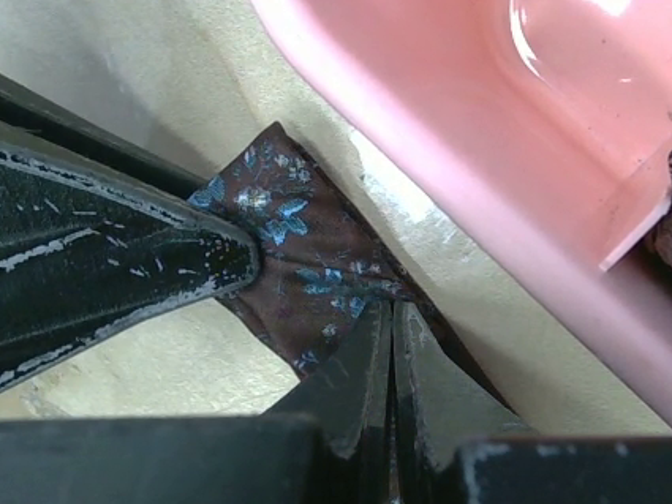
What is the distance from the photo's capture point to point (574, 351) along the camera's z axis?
141 mm

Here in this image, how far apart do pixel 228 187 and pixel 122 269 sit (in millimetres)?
29

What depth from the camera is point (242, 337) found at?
7.09 inches

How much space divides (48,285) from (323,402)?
71 millimetres

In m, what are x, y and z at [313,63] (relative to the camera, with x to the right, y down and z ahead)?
(-0.002, -0.020, 0.065)

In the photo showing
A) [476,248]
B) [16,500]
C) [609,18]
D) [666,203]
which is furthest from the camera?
[476,248]

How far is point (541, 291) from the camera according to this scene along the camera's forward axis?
0.194 ft

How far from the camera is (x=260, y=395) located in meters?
0.181

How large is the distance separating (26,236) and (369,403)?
7.8 cm

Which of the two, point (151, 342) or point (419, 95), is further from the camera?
point (151, 342)

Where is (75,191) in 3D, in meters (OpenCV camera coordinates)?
(-0.050, -0.012, 0.124)

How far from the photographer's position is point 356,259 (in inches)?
5.75

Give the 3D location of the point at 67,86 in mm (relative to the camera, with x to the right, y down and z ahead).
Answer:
(-79, -49, 192)

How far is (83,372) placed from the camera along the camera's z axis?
0.687 feet

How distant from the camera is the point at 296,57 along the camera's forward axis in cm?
6.6

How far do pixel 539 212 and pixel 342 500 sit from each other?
34mm

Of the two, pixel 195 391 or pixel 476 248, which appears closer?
pixel 476 248

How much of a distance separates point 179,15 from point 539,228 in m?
0.142

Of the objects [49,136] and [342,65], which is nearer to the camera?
[342,65]

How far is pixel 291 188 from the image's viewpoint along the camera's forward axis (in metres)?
0.143

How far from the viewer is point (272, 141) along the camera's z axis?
143 millimetres

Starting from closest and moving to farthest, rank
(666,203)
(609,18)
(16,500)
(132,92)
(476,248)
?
(16,500) → (666,203) → (609,18) → (476,248) → (132,92)

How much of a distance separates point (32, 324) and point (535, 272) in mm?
110
